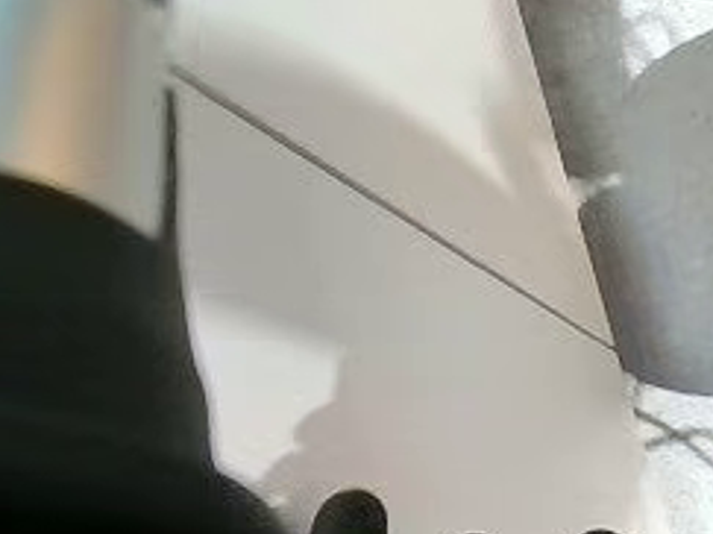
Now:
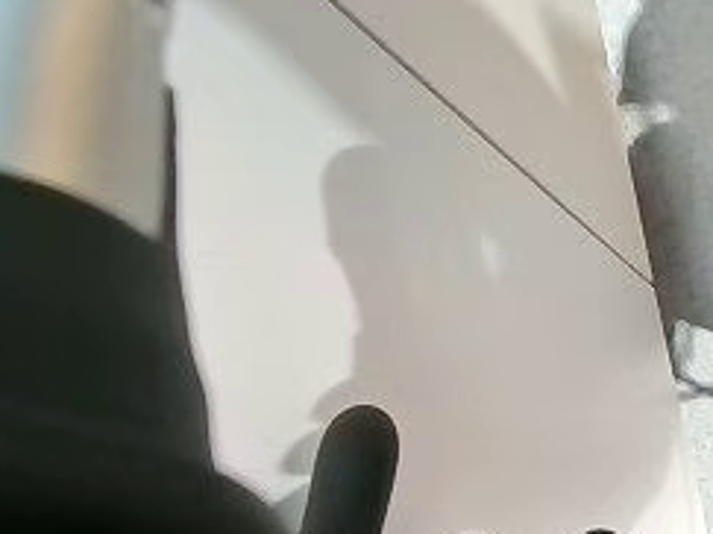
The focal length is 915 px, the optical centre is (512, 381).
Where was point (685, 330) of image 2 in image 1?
[647, 390]
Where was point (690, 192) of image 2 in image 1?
[644, 251]
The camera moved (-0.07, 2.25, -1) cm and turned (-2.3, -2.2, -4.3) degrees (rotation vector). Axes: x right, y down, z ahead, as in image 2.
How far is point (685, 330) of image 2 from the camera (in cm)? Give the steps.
Same point in image 1: (647, 390)
Lens distortion: small
Corrected for the turn = (647, 390) rotated by (2.3, 2.2, 4.3) degrees = (683, 365)
Shift in y = 365 − 330 = 35 px
Pixels from centre = 365 − 381 = -16 px
Depth = (focal length × move down − pixels from centre × move ahead) / shift = (915 × 2.25 − (-16) × (-1)) / 35 = (2058.75 − 16) / 35 = 2042.75 / 35 = 58.4 cm
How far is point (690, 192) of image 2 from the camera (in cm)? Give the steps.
Same point in image 1: (644, 251)
Lens distortion: small
Corrected for the turn = (644, 251) rotated by (2.3, 2.2, 4.3) degrees = (692, 224)
Shift in y = 224 − 192 = 32 px
Pixels from centre = 224 − 381 = -157 px
Depth = (focal length × move down − pixels from centre × move ahead) / shift = (915 × 2.25 − (-157) × (-1)) / 32 = (2058.75 − 157) / 32 = 1901.75 / 32 = 59.4 cm
